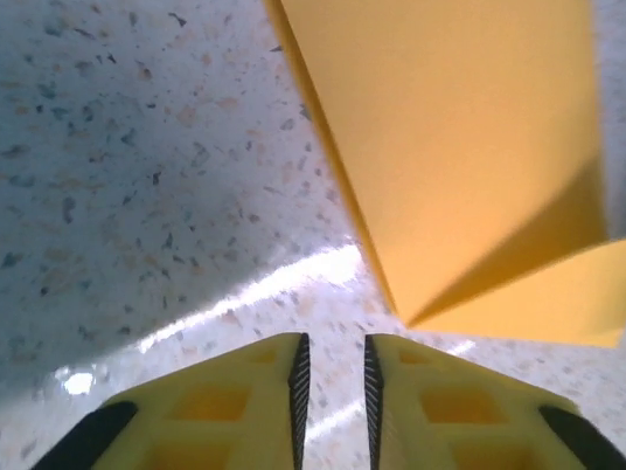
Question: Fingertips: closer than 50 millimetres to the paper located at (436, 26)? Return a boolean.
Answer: False

